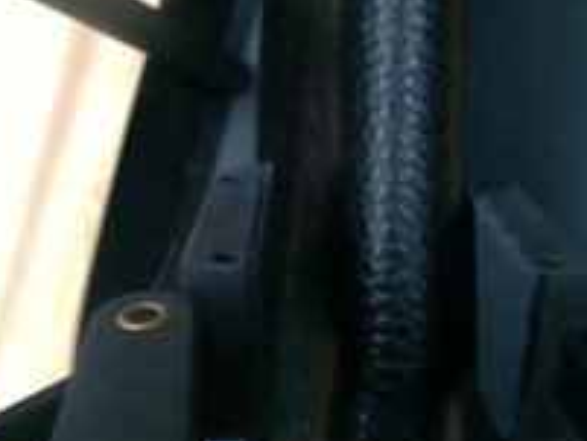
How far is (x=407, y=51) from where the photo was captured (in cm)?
9.1

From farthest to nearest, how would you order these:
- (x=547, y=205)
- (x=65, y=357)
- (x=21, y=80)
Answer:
(x=21, y=80)
(x=65, y=357)
(x=547, y=205)

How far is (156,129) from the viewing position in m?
0.183

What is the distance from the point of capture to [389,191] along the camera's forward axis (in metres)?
0.091

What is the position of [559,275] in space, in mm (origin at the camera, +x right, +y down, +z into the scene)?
(31, 6, 74)

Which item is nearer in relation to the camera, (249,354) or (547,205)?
(249,354)

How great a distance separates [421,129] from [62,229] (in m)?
0.176

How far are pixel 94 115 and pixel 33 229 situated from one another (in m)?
0.050

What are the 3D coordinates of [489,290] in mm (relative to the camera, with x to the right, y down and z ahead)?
(27, 10, 88)

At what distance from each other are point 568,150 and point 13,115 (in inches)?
8.22

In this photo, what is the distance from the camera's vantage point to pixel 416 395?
3.55 inches

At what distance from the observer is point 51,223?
0.237 m

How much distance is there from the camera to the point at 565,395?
2.98 inches

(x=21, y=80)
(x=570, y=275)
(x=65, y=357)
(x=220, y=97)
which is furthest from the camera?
(x=21, y=80)

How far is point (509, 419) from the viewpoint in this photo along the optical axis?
8.3cm

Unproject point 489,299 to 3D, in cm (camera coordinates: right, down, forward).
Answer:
(2.7, 1.1, 8.8)

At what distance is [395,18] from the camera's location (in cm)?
9.1

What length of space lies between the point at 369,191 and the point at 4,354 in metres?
0.197

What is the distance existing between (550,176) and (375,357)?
0.274ft

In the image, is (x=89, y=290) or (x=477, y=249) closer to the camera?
(x=477, y=249)

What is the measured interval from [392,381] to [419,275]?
0.050 ft

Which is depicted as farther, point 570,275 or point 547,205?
point 547,205

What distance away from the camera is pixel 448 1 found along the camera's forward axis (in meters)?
0.092
